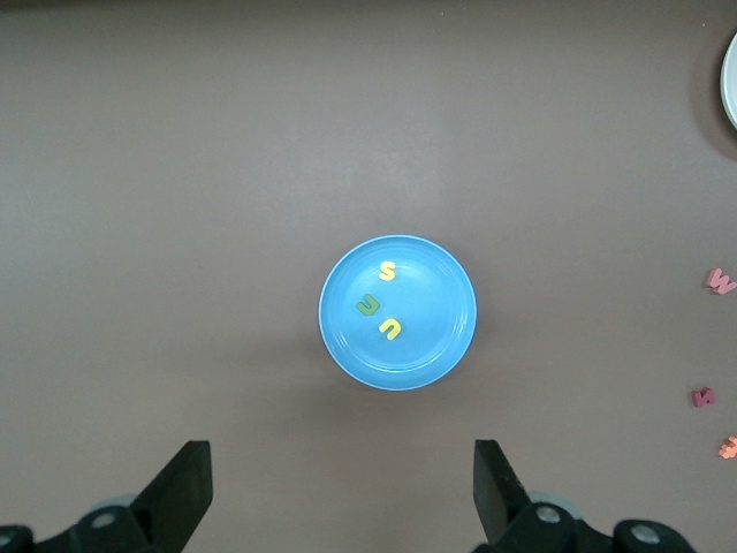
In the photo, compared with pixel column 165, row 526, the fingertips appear higher.
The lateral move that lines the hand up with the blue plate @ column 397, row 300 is 4 cm to the right.
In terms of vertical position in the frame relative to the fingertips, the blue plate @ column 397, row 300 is further up.
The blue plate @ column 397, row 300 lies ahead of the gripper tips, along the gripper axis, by 41 cm.
